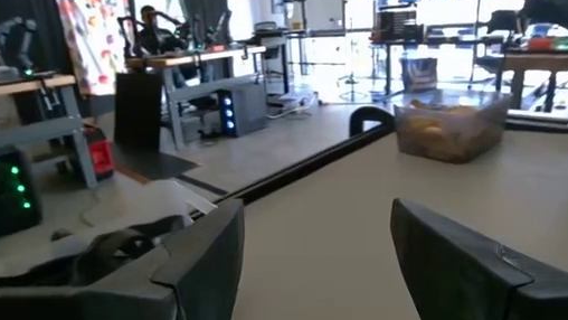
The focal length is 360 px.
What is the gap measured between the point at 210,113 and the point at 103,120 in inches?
56.21

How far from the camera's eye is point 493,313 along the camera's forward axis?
6.2cm

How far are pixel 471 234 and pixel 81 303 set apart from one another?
0.248 ft

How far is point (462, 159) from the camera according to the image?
1.873 feet

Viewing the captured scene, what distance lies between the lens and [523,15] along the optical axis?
741 mm

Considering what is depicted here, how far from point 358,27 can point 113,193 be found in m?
3.26

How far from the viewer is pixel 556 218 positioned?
0.41 m

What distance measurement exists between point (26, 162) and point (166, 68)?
4.757ft

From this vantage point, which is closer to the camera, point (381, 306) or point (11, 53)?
point (381, 306)

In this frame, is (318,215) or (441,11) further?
(441,11)

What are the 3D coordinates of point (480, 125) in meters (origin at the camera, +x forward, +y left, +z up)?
(0.576, -0.314, 0.055)

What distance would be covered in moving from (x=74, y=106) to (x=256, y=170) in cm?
144.9

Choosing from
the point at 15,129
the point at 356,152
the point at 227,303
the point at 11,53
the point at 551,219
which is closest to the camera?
the point at 227,303

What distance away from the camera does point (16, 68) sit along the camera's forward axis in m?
2.62

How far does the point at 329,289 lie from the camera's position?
1.074ft

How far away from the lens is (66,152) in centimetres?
285.4

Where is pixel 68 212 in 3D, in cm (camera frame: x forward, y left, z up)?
(247.3, 147.7, -35.6)

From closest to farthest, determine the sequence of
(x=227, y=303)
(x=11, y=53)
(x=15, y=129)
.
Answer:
(x=227, y=303) → (x=15, y=129) → (x=11, y=53)

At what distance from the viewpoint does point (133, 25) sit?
3.51m

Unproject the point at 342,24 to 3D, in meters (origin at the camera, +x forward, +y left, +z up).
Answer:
(4.286, -0.699, 1.622)

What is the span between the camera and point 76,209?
8.197 feet

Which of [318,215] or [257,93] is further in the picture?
[257,93]

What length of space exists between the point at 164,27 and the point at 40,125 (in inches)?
66.50
